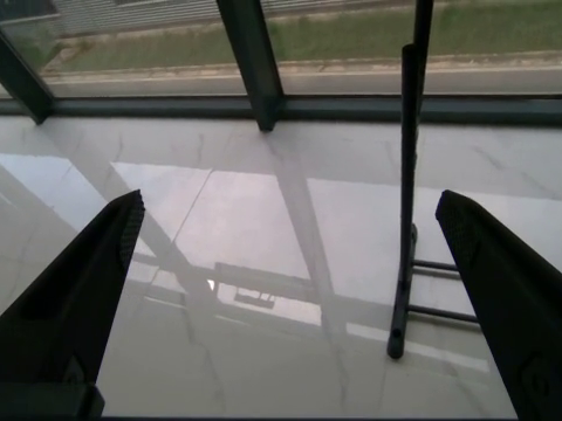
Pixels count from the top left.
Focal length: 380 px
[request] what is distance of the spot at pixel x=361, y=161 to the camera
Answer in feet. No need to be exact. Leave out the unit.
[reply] 5
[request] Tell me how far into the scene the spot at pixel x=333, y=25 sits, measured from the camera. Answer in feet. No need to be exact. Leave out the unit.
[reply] 5
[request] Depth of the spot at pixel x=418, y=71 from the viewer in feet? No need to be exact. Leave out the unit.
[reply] 2
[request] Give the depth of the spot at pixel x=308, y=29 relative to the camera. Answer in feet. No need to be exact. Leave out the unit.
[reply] 5
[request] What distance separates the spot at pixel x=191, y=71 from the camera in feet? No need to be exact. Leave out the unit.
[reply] 6
